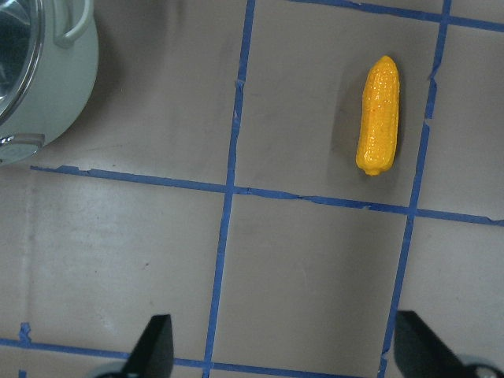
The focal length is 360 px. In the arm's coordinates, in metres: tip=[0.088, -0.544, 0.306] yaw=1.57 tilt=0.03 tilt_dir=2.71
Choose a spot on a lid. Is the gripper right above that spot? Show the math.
Lid: at (20, 15)
Going straight down, the gripper lands at: (260, 219)
Error right in the image: about -0.261 m
Error up in the image: about 0.237 m
Image right, in the arm's axes = (cos(yaw), sin(yaw)) = (cos(1.57), sin(1.57)) = (0.001, 1.000)
Image up, in the arm's axes = (-sin(yaw), cos(yaw)) = (-1.000, 0.001)
Move = error right * image right + error up * image up = -0.261 * (0.001, 1.000) + 0.237 * (-1.000, 0.001) = (-0.237, -0.261) m
Target = tip + move = (0.088, -0.544) + (-0.237, -0.261) = (-0.149, -0.805) m
Distance to move = sqrt((-0.237)^2 + (-0.261)^2) = 0.353 m
Lined up (within 0.02 m)? 0.353 >= 0.02, so no
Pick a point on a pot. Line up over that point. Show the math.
Pot: at (48, 35)
Going straight down, the gripper lands at: (260, 219)
Error right in the image: about -0.188 m
Error up in the image: about 0.187 m
Image right, in the arm's axes = (cos(yaw), sin(yaw)) = (cos(1.57), sin(1.57)) = (0.001, 1.000)
Image up, in the arm's axes = (-sin(yaw), cos(yaw)) = (-1.000, 0.001)
Move = error right * image right + error up * image up = -0.188 * (0.001, 1.000) + 0.187 * (-1.000, 0.001) = (-0.187, -0.188) m
Target = tip + move = (0.088, -0.544) + (-0.187, -0.188) = (-0.099, -0.732) m
Distance to move = sqrt((-0.187)^2 + (-0.188)^2) = 0.265 m
Lined up to begin with (within 0.02 m)? 0.265 >= 0.02, so no
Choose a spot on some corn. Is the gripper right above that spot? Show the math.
Corn: at (380, 96)
Going straight down, the gripper lands at: (260, 219)
Error right in the image: about 0.139 m
Error up in the image: about 0.146 m
Image right, in the arm's axes = (cos(yaw), sin(yaw)) = (cos(1.57), sin(1.57)) = (0.001, 1.000)
Image up, in the arm's axes = (-sin(yaw), cos(yaw)) = (-1.000, 0.001)
Move = error right * image right + error up * image up = 0.139 * (0.001, 1.000) + 0.146 * (-1.000, 0.001) = (-0.146, 0.139) m
Target = tip + move = (0.088, -0.544) + (-0.146, 0.139) = (-0.058, -0.405) m
Distance to move = sqrt((-0.146)^2 + 0.139^2) = 0.202 m
Lined up (within 0.02 m)? 0.202 >= 0.02, so no
